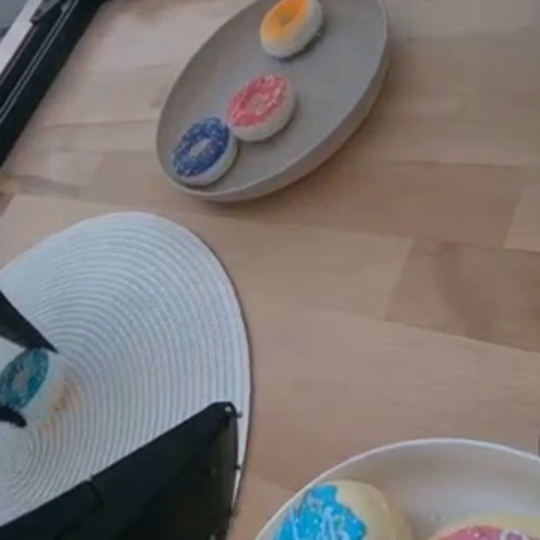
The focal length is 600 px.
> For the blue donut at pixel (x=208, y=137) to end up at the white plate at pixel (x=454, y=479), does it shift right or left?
right
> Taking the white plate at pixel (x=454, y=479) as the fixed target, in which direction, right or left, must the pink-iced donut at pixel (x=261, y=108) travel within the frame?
right
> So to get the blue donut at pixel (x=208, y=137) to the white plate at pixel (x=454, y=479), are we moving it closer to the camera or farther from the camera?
closer
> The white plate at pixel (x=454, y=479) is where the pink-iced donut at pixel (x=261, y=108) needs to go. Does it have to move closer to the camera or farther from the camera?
closer
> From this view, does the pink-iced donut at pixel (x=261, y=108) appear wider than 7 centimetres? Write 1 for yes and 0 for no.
0
